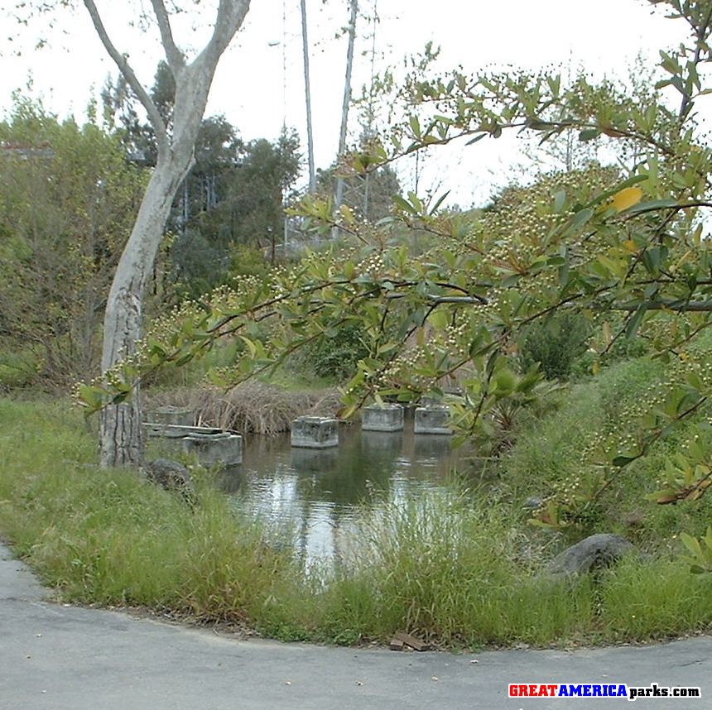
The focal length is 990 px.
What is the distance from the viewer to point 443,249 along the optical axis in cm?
252

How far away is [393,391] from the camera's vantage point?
2443 millimetres

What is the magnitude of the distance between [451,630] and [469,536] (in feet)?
2.76

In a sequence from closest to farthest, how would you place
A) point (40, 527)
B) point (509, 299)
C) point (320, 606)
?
1. point (509, 299)
2. point (320, 606)
3. point (40, 527)

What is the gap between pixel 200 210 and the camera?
3134 cm

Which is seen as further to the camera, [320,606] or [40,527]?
[40,527]

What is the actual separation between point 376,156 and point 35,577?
18.9ft

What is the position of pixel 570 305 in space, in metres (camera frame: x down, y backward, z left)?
(-0.11, -2.21, -0.48)

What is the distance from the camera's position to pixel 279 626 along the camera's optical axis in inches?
250

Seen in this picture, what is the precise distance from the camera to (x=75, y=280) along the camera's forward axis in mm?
15656

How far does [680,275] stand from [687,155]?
296 mm

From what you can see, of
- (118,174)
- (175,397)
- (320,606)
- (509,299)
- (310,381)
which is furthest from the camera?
(310,381)

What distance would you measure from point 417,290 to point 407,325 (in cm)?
8

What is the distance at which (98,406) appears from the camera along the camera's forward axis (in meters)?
2.36

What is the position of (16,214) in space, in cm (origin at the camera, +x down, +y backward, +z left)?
(-224, -1580, 542)

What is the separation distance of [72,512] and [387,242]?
22.9 ft

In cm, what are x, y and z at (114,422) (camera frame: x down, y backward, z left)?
(76, -1107, 270)

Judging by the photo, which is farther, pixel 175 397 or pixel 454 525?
pixel 175 397

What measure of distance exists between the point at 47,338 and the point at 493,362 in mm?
14684

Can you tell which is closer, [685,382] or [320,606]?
[685,382]

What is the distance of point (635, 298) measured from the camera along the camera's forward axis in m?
2.16

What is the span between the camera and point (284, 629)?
6.31 meters

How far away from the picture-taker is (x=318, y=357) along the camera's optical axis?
23797 millimetres
